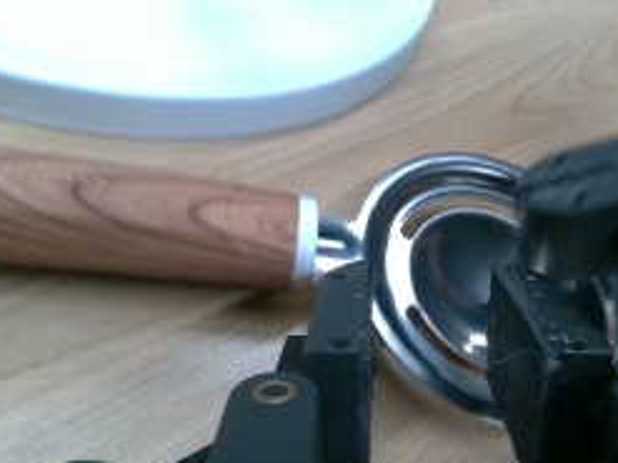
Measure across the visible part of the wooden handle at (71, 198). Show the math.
Actual span ≈ 2.0 cm
Edges: (62, 269), (76, 160)
Span in pixels = √((76 - 62)² + (269 - 160)²) = 110 px
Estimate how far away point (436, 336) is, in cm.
11.0
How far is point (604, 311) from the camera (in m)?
0.13
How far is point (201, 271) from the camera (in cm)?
10.4
